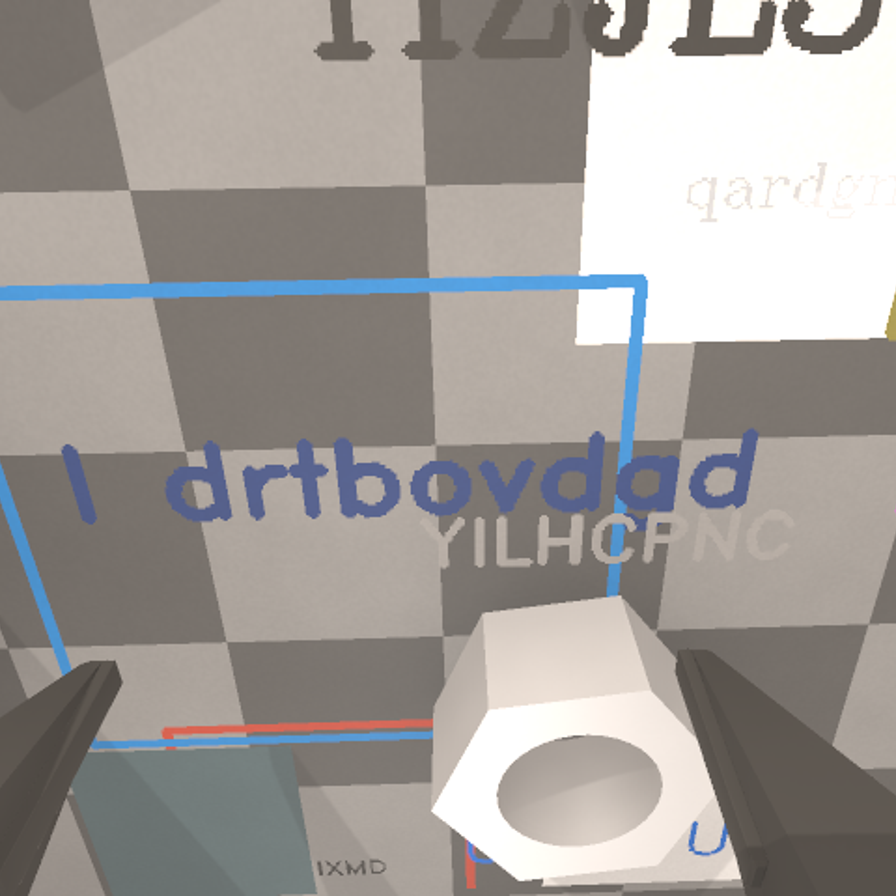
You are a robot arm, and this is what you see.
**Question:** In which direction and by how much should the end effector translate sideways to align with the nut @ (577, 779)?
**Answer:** Right 2.8 centimetres.

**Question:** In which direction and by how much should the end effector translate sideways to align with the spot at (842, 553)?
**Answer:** Right 6.8 centimetres.

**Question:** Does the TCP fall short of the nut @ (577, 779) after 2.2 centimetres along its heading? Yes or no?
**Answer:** No.

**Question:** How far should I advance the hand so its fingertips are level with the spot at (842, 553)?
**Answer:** 2.0 centimetres.

